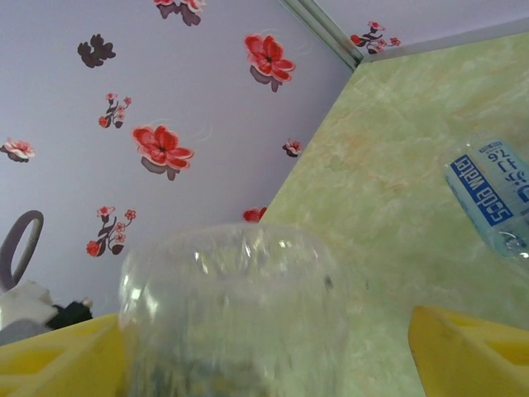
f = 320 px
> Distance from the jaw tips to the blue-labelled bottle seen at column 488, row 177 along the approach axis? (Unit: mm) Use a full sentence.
The along-axis distance from the fingertips to the blue-labelled bottle seen at column 488, row 177 works out to 171 millimetres.
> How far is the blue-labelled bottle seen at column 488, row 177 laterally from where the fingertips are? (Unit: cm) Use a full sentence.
Measured sideways from the fingers, the position of the blue-labelled bottle seen at column 488, row 177 is 17.6 centimetres right.
